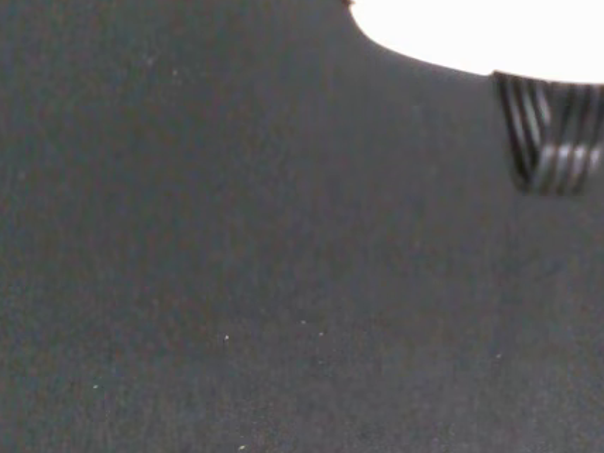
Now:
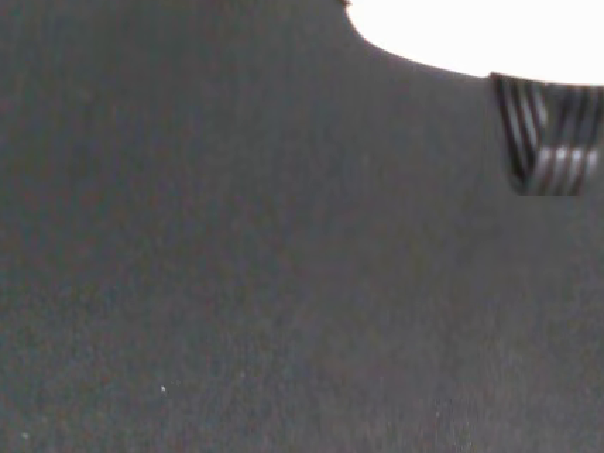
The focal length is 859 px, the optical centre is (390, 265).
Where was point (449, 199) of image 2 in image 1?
[501, 140]
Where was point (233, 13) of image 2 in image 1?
out of view
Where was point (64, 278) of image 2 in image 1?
[127, 232]
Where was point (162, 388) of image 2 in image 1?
[226, 337]
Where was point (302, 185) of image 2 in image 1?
[355, 132]
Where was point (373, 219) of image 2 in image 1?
[426, 163]
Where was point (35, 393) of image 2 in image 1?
[103, 344]
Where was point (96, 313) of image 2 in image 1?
[159, 265]
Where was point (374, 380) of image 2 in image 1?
[433, 323]
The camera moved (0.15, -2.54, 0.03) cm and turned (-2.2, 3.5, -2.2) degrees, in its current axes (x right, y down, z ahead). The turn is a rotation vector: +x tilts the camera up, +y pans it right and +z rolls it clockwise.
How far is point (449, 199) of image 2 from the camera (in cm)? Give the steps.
In image 1: (501, 140)
Lens distortion: small
Without the rotation = (501, 140) rotated by (2.2, -3.5, 2.2) degrees = (454, 110)
Parallax in y = 110 - 199 = -89 px
Pixels from centre = 110 - 265 = -155 px
Depth = (focal length * move down - pixels from centre * move ahead) / parallax = (859 * (-2.54) - (-155) * 0.03) / (-89) = (-2181.86 - (-4.65)) / (-89) = -2177.21 / (-89) = 24.5 cm
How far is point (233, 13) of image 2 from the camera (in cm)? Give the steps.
In image 1: out of view, so can't triangulate
Depth: about 24.0 cm
